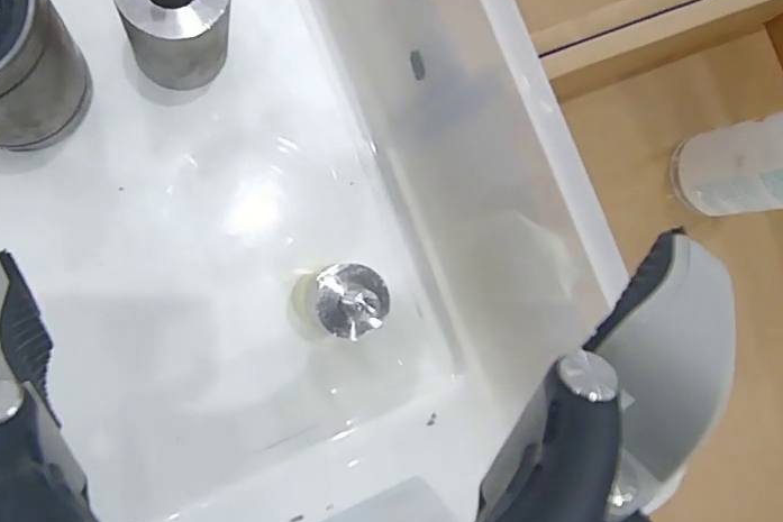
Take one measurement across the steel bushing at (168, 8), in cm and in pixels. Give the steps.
True size ≈ 3.5 cm
Endpoints: (116, 8), (229, 8)
Size in the image = 229 − 116 = 113 px
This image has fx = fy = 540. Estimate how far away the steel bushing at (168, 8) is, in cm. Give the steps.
Depth = focal length × true size ÷ size in the image = 540 × 3.5 ÷ 113 = 16.7 cm
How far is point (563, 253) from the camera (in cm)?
14.2
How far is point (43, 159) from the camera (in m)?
0.208
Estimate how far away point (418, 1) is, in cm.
16.3
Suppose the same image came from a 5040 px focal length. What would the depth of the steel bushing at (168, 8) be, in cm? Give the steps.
Depth = focal length × true size ÷ size in the image = 5040 × 3.5 ÷ 113 = 156.1 cm
